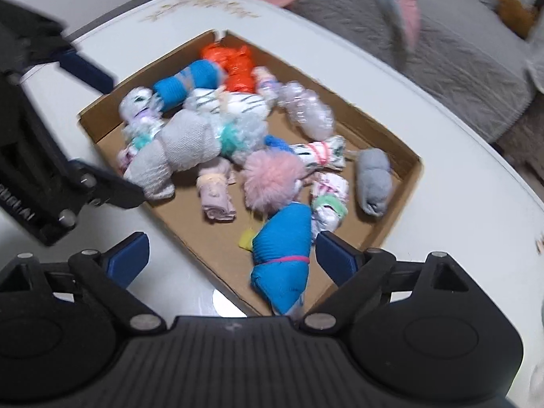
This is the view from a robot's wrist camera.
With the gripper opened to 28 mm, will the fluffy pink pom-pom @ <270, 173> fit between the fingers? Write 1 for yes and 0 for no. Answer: 0
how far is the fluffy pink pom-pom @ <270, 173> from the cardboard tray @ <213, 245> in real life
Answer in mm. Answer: 87
